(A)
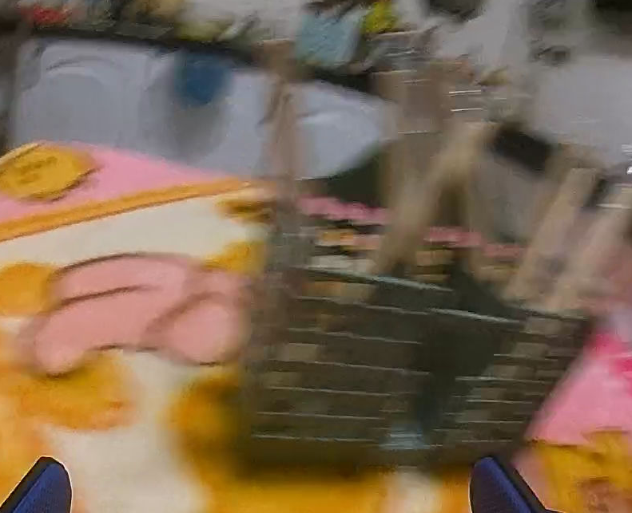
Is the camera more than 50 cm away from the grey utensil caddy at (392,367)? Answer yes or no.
No
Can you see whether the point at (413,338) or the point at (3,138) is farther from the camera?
The point at (3,138)
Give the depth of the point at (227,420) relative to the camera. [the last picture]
24.1 cm
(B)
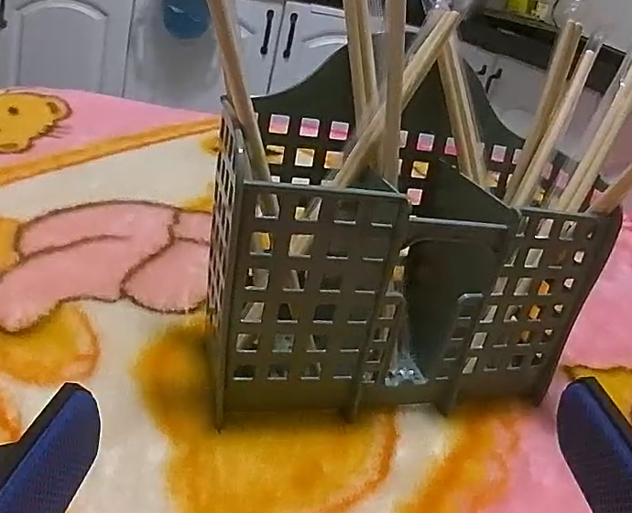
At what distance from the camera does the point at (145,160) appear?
47.7 cm
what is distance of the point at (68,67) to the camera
140.7 cm
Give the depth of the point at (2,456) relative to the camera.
8.1 cm
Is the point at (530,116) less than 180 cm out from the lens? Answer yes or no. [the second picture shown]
Yes
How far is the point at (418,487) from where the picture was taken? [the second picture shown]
21.7 cm
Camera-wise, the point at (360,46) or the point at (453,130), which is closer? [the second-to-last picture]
The point at (453,130)
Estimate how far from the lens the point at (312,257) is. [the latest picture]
20.6 cm
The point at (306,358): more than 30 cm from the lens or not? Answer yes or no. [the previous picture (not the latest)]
No
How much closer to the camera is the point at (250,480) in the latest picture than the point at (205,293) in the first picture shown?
14.8 cm
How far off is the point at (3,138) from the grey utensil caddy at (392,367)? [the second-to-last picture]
157.3 cm
